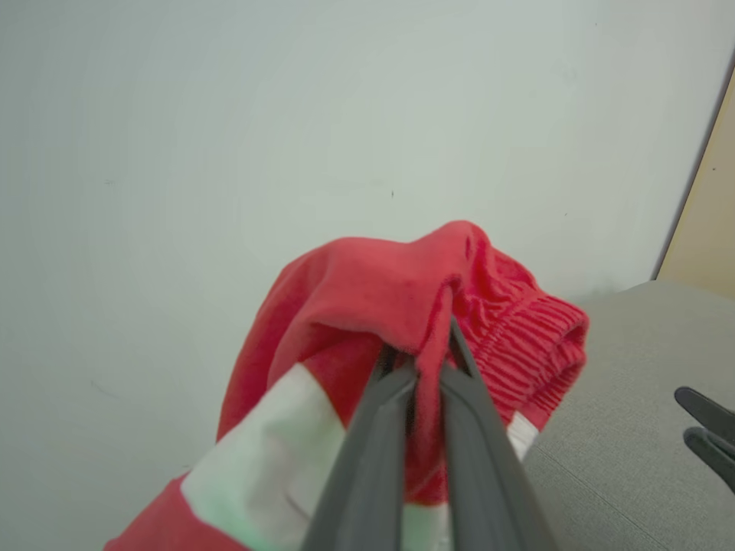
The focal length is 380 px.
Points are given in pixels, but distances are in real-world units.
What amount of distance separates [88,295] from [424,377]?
47.7 centimetres

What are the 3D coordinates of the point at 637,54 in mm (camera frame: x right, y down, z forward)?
(666, -553, 851)

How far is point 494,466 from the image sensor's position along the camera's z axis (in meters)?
0.059

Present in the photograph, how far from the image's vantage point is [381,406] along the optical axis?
72 mm

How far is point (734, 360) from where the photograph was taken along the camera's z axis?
59.7cm

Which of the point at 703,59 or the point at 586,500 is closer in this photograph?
the point at 586,500

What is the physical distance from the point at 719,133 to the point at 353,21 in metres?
1.405

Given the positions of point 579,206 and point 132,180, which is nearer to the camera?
point 132,180

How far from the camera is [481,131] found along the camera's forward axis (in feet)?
2.197

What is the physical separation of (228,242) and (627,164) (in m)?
1.099

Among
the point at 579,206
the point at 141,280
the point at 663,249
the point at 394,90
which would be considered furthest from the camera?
the point at 663,249

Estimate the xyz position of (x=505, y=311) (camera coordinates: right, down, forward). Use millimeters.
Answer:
(43, 11, 113)

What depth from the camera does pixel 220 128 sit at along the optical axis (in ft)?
1.494

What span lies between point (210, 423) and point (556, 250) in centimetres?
87.4

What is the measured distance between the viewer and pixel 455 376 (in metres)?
0.080

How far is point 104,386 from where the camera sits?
47.6 centimetres

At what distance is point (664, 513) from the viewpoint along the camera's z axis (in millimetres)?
367

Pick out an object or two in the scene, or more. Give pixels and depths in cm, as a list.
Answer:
- clothing (377, 291): 9.7 cm
